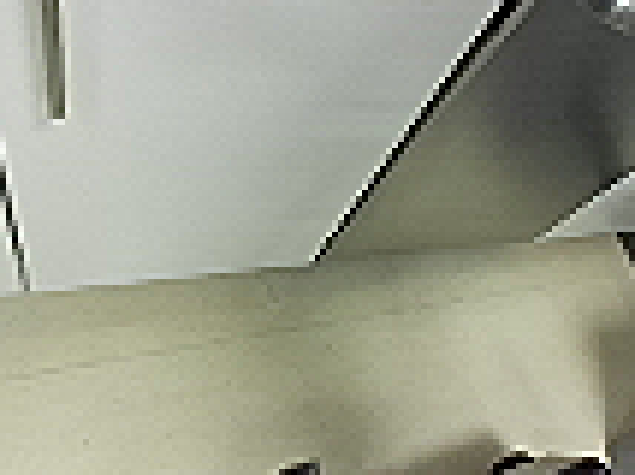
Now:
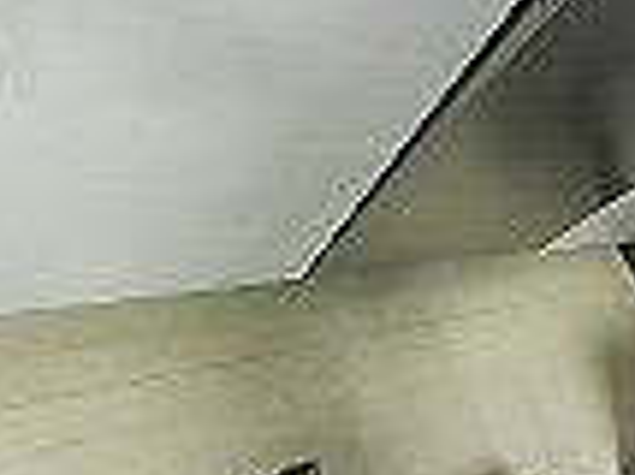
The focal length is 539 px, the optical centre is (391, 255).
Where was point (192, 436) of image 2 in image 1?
[218, 397]
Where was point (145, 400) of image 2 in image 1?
[178, 365]
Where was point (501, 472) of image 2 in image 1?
[489, 437]
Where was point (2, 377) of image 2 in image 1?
[62, 342]
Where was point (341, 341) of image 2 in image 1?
[349, 319]
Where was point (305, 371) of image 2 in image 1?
[317, 344]
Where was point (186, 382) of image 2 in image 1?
[213, 352]
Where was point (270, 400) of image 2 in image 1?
[285, 369]
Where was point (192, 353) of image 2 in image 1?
[219, 326]
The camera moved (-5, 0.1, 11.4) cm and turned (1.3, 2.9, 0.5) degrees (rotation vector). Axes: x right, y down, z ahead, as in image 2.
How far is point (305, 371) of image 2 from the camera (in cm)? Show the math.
Match in image 1: (317, 344)
Lens distortion: small
Without the rotation = (317, 344) rotated by (-1.3, -2.9, -0.5) degrees = (289, 358)
Disparity in x = 289 - 305 = -16 px
Pixels from centre = 289 - 391 = -102 px
Depth = (focal length * move right - pixels from centre * move ahead) / disparity = (539 * (-5) - (-102) * 11.4) / (-16) = (-2695 - (-1162.8)) / (-16) = -1532.2 / (-16) = 95.8 cm
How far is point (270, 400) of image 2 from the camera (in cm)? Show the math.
Match in image 1: (285, 369)
Lens distortion: small
Without the rotation = (285, 369) rotated by (-1.3, -2.9, -0.5) degrees = (257, 384)
Disparity in y = 384 - 400 = -16 px
Pixels from centre = 384 - 255 = 129 px
Depth = (focal length * move down - pixels from centre * move ahead) / disparity = (539 * 0.1 - 129 * 11.4) / (-16) = (53.9 - 1470.6) / (-16) = -1416.7 / (-16) = 88.5 cm
